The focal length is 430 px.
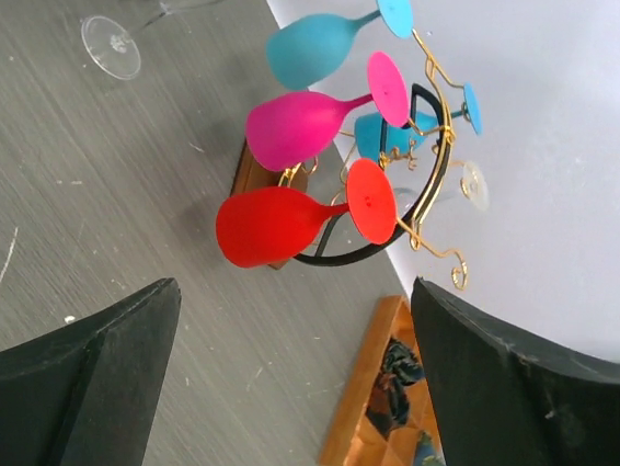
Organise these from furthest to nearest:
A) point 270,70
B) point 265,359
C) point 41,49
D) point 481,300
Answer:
point 481,300 → point 270,70 → point 265,359 → point 41,49

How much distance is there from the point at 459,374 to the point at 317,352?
589mm

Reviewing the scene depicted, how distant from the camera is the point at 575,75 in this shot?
648 mm

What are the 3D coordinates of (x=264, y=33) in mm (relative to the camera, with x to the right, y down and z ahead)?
(-79, -346, 745)

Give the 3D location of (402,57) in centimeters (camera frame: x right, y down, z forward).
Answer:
(15.9, -30.1, 74.2)

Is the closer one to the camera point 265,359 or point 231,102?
point 265,359

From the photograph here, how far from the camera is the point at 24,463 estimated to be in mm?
68

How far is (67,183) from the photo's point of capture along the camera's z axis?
42.8cm

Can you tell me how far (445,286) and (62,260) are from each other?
0.745 meters

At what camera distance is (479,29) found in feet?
2.209

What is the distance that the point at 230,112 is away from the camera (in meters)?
0.638

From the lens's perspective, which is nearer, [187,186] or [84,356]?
[84,356]

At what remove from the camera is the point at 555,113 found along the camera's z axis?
68.3cm

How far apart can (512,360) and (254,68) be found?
698 millimetres

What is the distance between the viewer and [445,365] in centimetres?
11.7

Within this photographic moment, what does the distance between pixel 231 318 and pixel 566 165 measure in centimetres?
59.1

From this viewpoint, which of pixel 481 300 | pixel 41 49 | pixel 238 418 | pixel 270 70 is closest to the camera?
pixel 41 49

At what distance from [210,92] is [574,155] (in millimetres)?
581

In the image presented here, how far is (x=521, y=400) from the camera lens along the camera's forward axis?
0.077m

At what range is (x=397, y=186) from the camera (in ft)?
2.831

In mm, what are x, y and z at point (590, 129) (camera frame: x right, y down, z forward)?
(436, -160, 673)

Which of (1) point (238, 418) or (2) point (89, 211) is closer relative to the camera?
(2) point (89, 211)

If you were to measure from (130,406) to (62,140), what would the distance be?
0.412m
